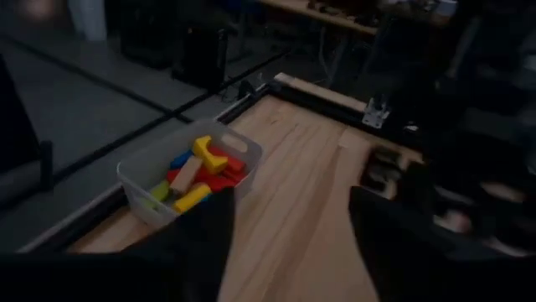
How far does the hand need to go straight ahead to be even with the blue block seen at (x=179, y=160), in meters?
~0.335 meters
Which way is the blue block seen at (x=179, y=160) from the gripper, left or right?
Left
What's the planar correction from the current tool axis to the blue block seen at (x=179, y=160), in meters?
0.166 meters to the left, then 0.114 meters down
